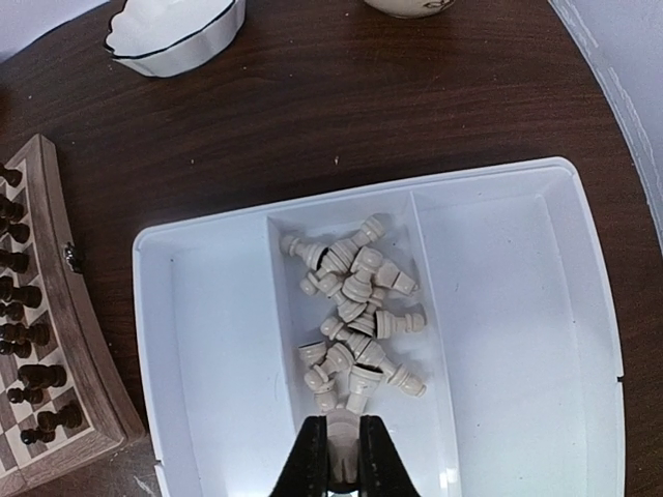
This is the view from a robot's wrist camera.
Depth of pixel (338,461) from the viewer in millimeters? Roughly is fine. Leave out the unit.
69
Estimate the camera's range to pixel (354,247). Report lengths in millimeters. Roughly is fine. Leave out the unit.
199
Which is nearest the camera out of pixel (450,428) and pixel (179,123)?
pixel (450,428)
